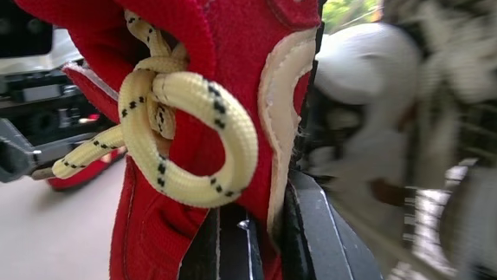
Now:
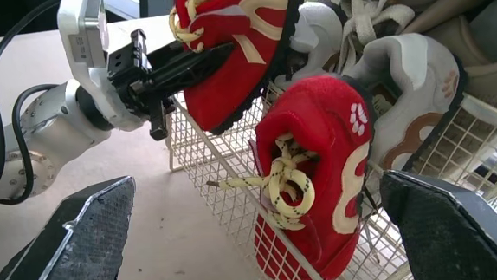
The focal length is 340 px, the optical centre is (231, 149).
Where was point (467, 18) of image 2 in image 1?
out of view
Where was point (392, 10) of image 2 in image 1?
out of view
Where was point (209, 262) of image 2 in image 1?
out of view
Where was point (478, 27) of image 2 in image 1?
out of view
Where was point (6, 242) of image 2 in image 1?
out of view
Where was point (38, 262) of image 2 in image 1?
on the gripper
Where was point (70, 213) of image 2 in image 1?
on the gripper
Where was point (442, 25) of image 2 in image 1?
out of view
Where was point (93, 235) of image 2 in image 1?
on the gripper
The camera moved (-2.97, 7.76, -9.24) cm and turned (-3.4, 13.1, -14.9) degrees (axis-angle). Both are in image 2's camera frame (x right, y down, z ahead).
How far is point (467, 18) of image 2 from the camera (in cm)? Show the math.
Same point in image 1: out of view, so can't triangulate
Depth by eye: about 21.2 cm
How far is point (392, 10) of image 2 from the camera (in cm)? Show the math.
Same point in image 1: out of view, so can't triangulate
Depth by eye: about 23.2 cm
